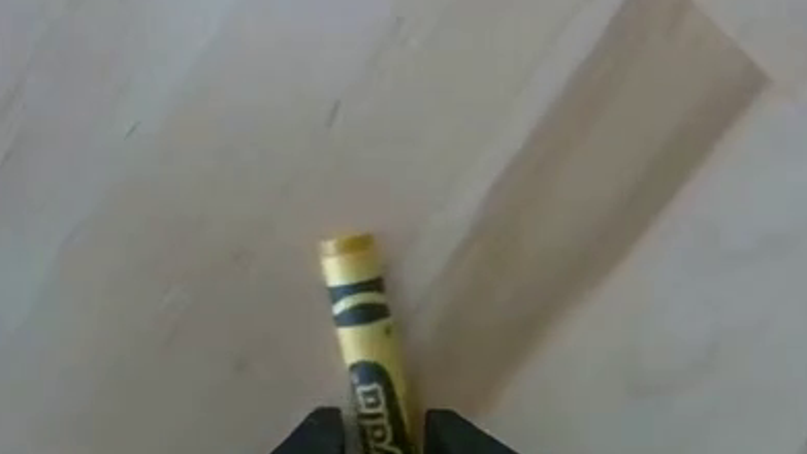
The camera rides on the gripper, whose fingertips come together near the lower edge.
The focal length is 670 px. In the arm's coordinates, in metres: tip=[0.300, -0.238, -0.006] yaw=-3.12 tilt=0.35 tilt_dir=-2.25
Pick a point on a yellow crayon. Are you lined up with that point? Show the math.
Yellow crayon: at (349, 256)
Spot straight below the gripper: (390, 443)
Gap right in the picture ≈ -0.007 m
Gap up in the picture ≈ 0.031 m
Picture right, in the arm's axes = (cos(yaw), sin(yaw)) = (cos(-3.12), sin(-3.12)) = (-1.000, -0.022)
Picture up, in the arm's axes = (-sin(yaw), cos(yaw)) = (0.022, -1.000)
Move = gap right × picture right + gap up × picture up = -0.007 × (-1.000, -0.022) + 0.031 × (0.022, -1.000) = (0.008, -0.031) m
Goal = tip + move = (0.300, -0.238) + (0.008, -0.031) = (0.308, -0.269) m
Length of the move = √(0.008² + (-0.031)²) = 0.032 m
Lined up (within 0.02 m)? 0.032 ≥ 0.02, so no
